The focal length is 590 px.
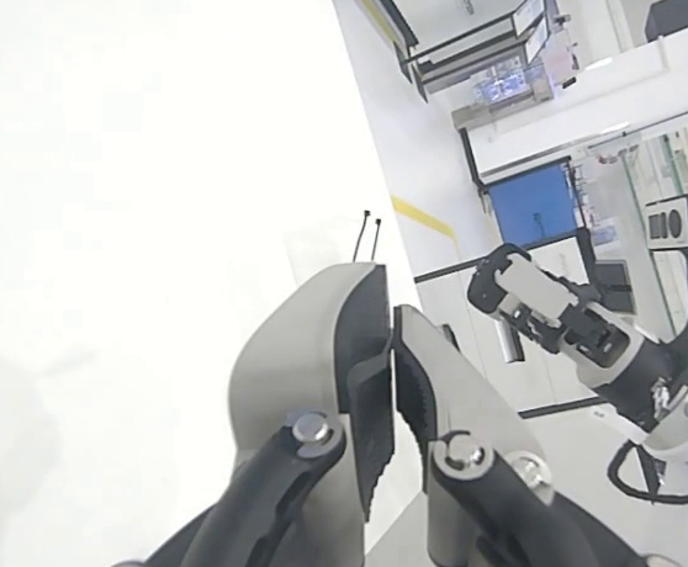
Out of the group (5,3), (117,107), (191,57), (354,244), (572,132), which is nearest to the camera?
(5,3)

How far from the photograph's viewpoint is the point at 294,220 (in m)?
0.45

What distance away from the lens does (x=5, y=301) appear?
205 mm

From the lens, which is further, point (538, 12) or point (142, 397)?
point (538, 12)

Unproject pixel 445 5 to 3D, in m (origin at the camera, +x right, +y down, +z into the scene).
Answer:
(0.637, -1.729, 3.543)

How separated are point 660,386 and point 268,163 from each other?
1.019 feet

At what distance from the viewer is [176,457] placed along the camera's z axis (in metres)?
0.26

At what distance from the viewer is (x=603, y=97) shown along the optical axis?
3.12m

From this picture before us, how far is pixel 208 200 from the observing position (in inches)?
13.64

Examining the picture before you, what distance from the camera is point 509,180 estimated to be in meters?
3.83

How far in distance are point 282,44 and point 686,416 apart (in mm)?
448

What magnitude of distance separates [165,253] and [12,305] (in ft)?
0.31

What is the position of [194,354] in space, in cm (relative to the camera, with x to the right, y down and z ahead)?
(-7.6, 3.6, 29.2)

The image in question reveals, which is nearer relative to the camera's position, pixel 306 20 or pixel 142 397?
pixel 142 397

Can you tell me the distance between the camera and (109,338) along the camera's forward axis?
244mm

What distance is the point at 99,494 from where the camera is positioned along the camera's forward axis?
0.710ft

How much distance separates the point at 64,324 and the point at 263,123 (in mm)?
264

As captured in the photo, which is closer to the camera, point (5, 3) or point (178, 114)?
point (5, 3)

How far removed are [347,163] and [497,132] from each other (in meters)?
3.19

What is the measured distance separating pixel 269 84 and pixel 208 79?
10.0 centimetres

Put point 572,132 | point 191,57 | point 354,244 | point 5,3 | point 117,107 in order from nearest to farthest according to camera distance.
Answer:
point 5,3 → point 117,107 → point 191,57 → point 354,244 → point 572,132

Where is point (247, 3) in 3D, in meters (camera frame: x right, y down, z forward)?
(-0.080, -0.233, 0.481)

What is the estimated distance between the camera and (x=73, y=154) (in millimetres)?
255
